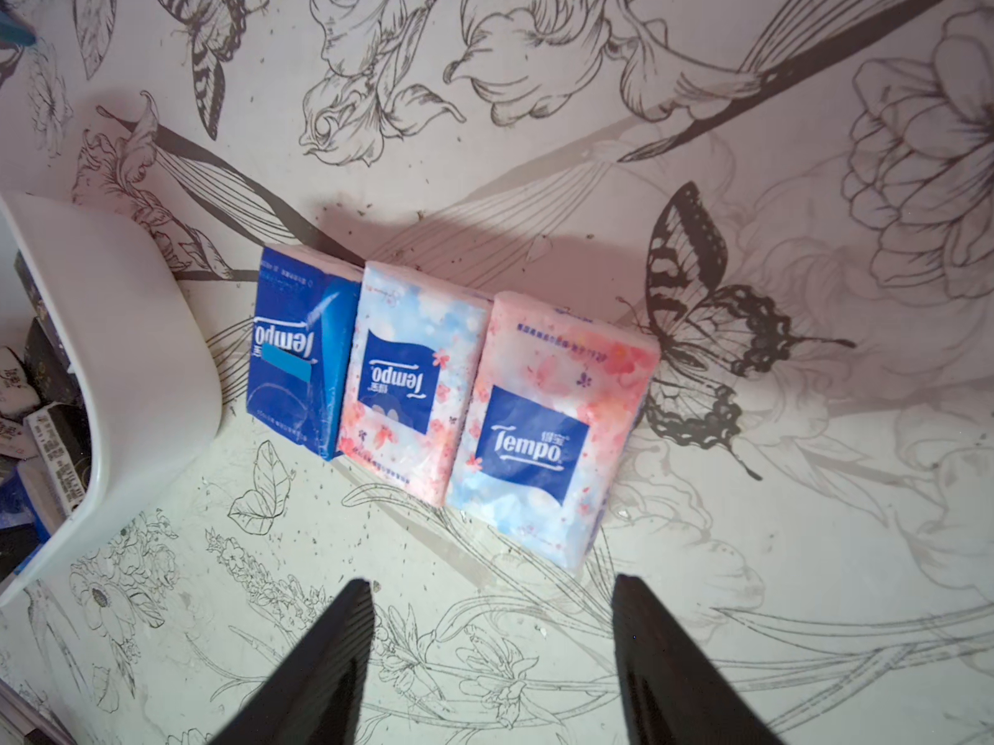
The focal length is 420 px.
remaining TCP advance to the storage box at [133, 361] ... 110 millimetres
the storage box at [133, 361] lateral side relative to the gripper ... left
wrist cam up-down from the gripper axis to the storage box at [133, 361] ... up 3 millimetres
